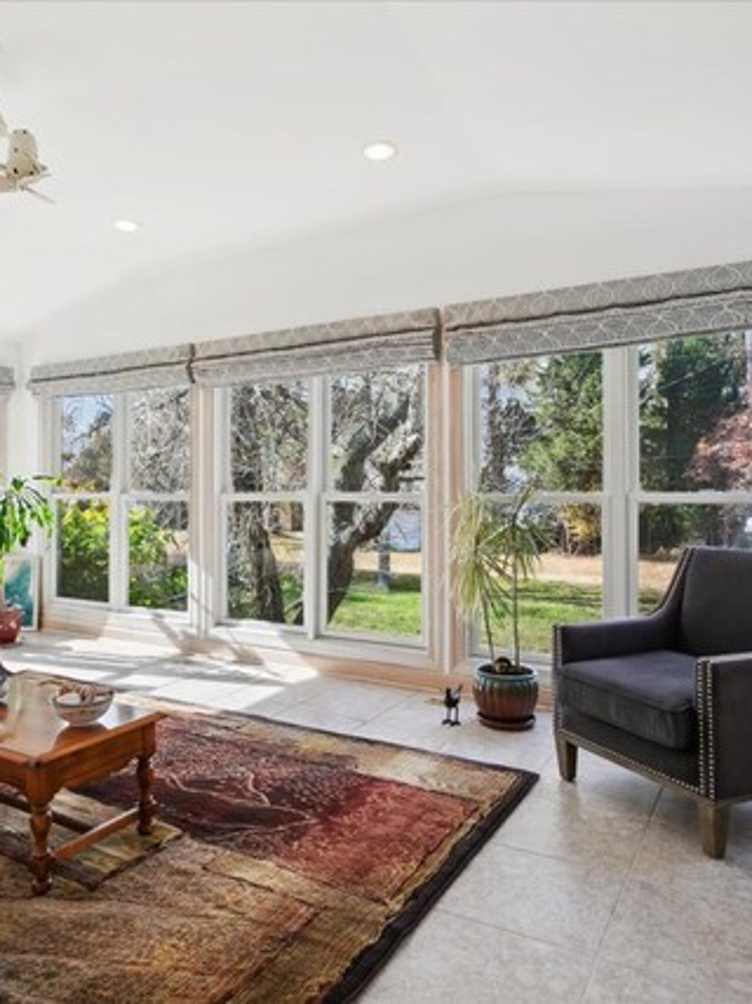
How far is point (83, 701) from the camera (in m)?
2.32
